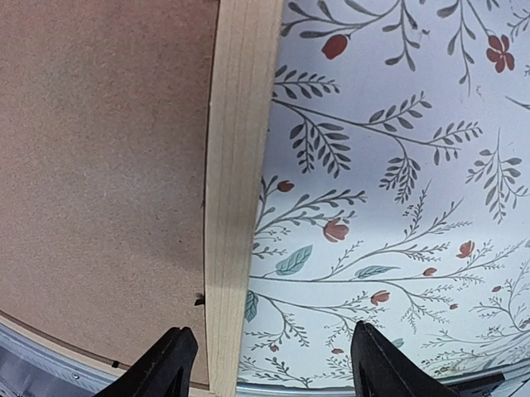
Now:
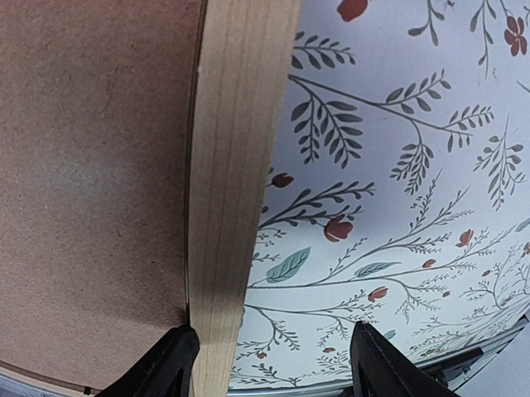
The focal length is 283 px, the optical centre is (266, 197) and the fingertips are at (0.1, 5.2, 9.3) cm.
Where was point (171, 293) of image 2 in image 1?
[192, 269]
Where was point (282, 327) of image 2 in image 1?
[292, 320]
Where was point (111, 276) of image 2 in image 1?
[148, 251]
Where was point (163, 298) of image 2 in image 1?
[186, 273]
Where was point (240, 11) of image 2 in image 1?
[234, 65]
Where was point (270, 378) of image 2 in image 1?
[283, 375]
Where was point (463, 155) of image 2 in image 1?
[452, 168]
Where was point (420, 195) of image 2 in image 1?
[411, 204]
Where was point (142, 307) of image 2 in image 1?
[170, 280]
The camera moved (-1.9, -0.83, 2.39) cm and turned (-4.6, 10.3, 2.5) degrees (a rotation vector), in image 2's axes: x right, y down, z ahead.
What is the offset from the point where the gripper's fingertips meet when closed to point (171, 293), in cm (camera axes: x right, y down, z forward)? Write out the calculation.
Same point in image 1: (192, 269)
Lens distortion: noticeable, but triangulation still works here
Corrected for the turn = (192, 269) rotated by (4.6, -10.3, -2.5) degrees = (139, 253)
Parallax in y = 253 - 293 = -40 px
Pixels from centre = 253 - 197 = 56 px
Depth = (focal length * move down - pixels from centre * move ahead) / parallax = (283 * (-0.83) - 56 * 2.39) / (-40) = (-234.89 - 133.84) / (-40) = -368.73 / (-40) = 9.2 cm
Right of the camera: about -3.4 cm
Down from the camera: about 3.4 cm
From the fingertips = (right, down, depth) - fingertips = (-3.4, 3.4, 9.2) - (0.1, 5.2, 9.3) = (-3.5, -1.8, -0.1) cm
Would the fingertips close on that exact spot? maybe
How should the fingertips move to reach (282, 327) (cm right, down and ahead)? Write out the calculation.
Same point in image 1: (292, 320)
Lens distortion: small
Corrected for the turn = (292, 320) rotated by (4.6, -10.3, -2.5) degrees = (246, 294)
Parallax in x = 246 - 282 = -36 px
Pixels from centre = 246 - 266 = -20 px
Depth = (focal length * move right - pixels from centre * move ahead) / parallax = (283 * (-1.9) - (-20) * 2.39) / (-36) = (-537.7 - (-47.8)) / (-36) = -489.9 / (-36) = 13.6 cm
Right of the camera: about 0.8 cm
Down from the camera: about 6.7 cm
From the fingertips = (right, down, depth) - fingertips = (0.8, 6.7, 13.6) - (0.1, 5.2, 9.3) = (0.7, 1.5, 4.3) cm
Would the fingertips close on that exact spot? no
